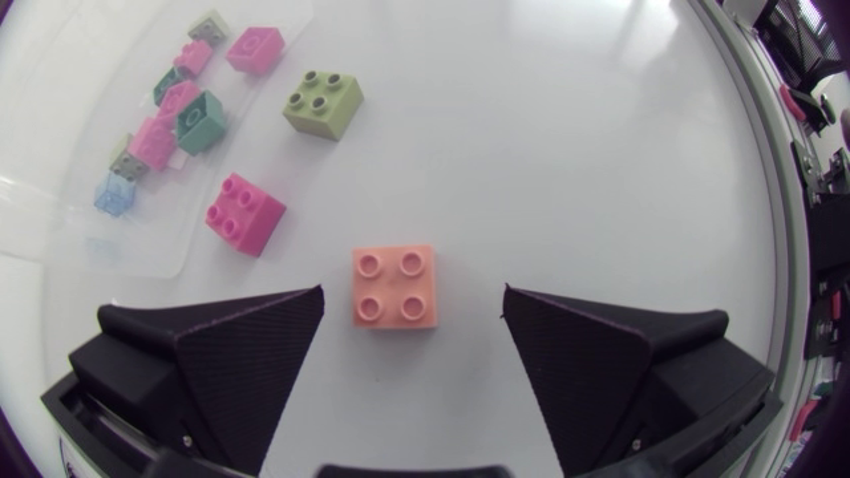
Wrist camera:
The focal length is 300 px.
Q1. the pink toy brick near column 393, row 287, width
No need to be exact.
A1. 30 millimetres

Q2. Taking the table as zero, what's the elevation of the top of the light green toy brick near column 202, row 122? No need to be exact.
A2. 25 millimetres

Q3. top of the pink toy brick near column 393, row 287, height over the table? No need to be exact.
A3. 23 millimetres

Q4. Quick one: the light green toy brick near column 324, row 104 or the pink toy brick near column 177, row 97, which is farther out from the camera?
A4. the pink toy brick

